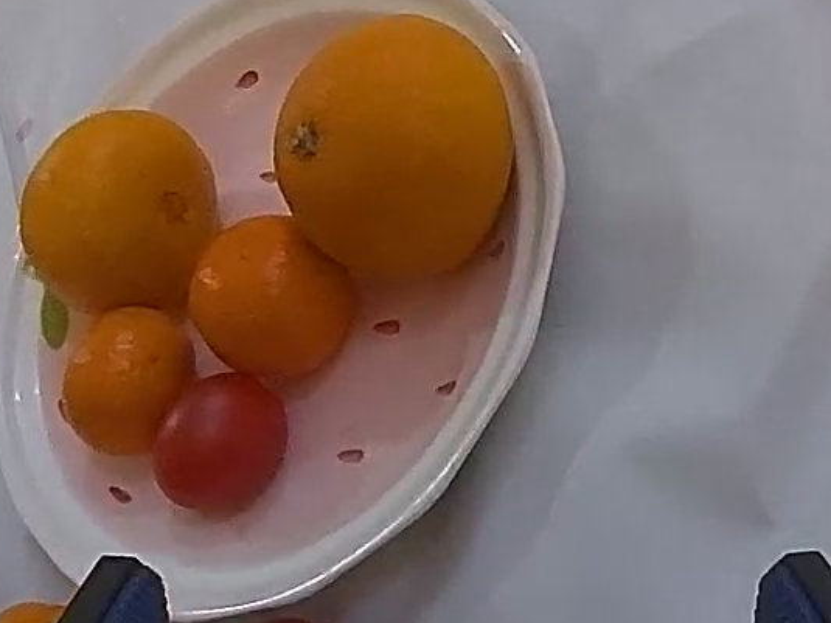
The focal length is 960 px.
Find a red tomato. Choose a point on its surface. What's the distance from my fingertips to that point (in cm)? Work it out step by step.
Where the fingertips would meet: at (468, 583), depth ~ 12.9 cm
Red tomato: at (218, 446), depth ~ 24.1 cm
Ahead = object depth - fingertip depth = 24.1 - 12.9 = 11.2 cm
Right of the fingertips ~ -6.4 cm
Down from the fingertips ~ -0.4 cm
Distance = sqrt(ahead**2 + right**2 + down**2) = sqrt(11.2**2 + (-6.4)**2 + (-0.4)**2) = 12.9 cm
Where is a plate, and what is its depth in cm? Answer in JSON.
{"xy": [407, 396], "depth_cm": 24.2}
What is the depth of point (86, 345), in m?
0.257
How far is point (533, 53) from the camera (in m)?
0.248
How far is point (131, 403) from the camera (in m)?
0.249
